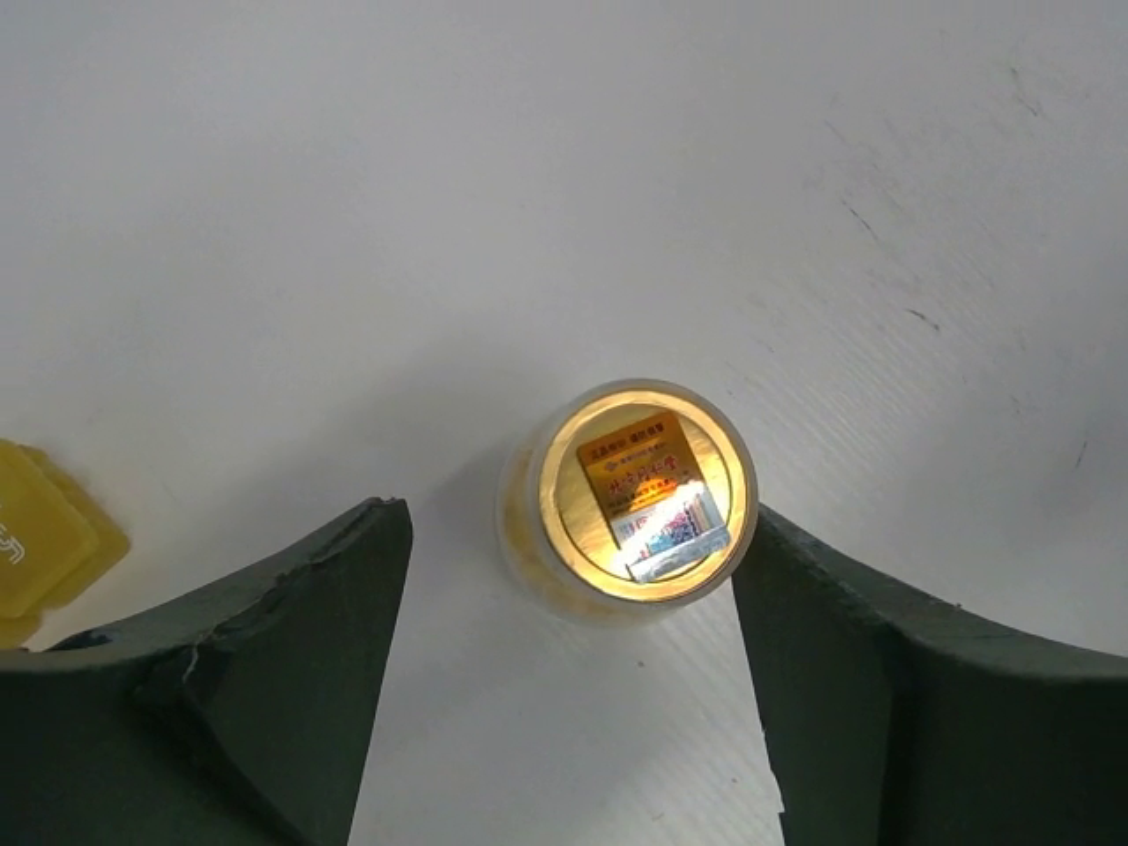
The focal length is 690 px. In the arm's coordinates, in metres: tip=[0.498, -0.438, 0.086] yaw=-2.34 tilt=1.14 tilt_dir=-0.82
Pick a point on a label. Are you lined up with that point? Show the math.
Label: pixel (656, 501)
Going straight down, the gripper lands at: (565, 513)
Error right in the image ≈ 0.011 m
Error up in the image ≈ -0.003 m
Image right, in the arm's axes = (cos(yaw), sin(yaw)) = (cos(-2.34), sin(-2.34)) = (-0.696, -0.718)
Image up, in the arm's axes = (-sin(yaw), cos(yaw)) = (0.718, -0.696)
Move = error right * image right + error up * image up = 0.011 * (-0.696, -0.718) + (-0.003) * (0.718, -0.696) = (-0.010, -0.006) m
Goal = tip + move = (0.498, -0.438) + (-0.010, -0.006) = (0.488, -0.444) m
Distance to move = sqrt((-0.010)^2 + (-0.006)^2) = 0.012 m
Lined up (within 0.02 m)? 0.012 < 0.02, so yes
